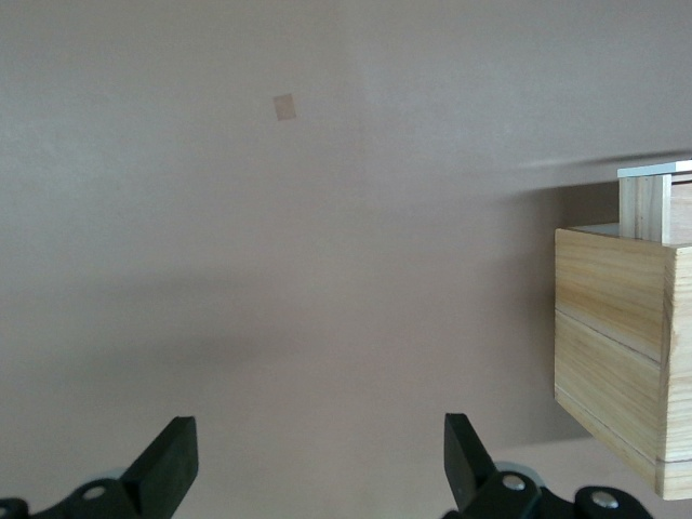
The distance from the camera to the spot at pixel (364, 150) is 21 inches.
The spot at pixel (3, 386) and the spot at pixel (602, 207) sit about 34 inches from each other.
Looking through the camera, the spot at pixel (464, 453) is about 5 inches away.
Relative to the camera, the spot at pixel (612, 69) sits at a depth of 21 inches.
Along the camera's viewing axis, the spot at pixel (3, 386) is 22 inches out.
Measured point to point, the spot at pixel (364, 150) and the spot at pixel (464, 453) are 18 inches apart.
